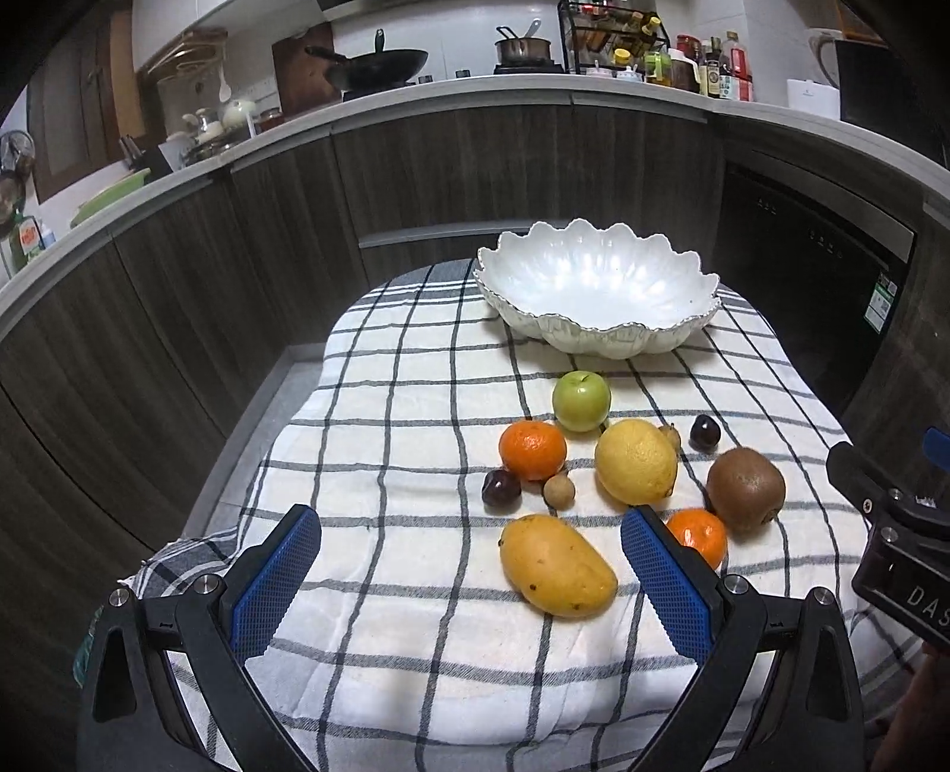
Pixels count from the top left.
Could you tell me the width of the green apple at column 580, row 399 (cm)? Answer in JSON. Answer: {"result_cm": 5}
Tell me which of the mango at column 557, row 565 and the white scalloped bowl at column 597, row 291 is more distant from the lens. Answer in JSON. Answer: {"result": "white scalloped bowl"}
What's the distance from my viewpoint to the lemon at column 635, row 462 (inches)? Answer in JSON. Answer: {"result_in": 8}
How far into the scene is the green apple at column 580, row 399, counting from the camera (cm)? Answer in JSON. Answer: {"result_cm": 27}
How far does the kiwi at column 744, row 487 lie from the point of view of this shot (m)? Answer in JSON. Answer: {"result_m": 0.18}
